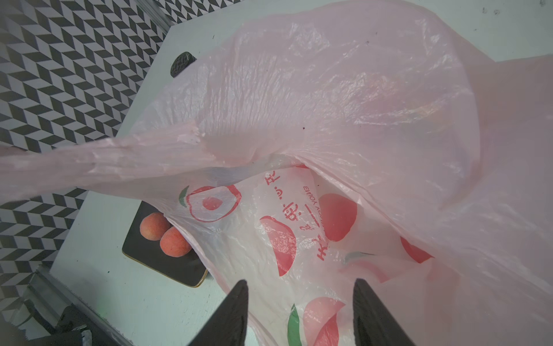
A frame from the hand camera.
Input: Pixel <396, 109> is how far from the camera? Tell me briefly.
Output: Pixel <396, 109> has a depth from the camera of 11 centimetres.
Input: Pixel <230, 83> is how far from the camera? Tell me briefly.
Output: Pixel <230, 83> has a depth from the camera of 13 centimetres.
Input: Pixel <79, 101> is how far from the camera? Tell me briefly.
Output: Pixel <79, 101> has a depth from the camera of 53 centimetres.
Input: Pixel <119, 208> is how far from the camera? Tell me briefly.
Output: Pixel <119, 208> has a depth from the camera of 42 centimetres.
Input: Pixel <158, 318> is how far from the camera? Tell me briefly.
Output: Pixel <158, 318> has a depth from the camera of 29 centimetres.
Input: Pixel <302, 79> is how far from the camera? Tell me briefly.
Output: Pixel <302, 79> has a depth from the camera of 13 centimetres.
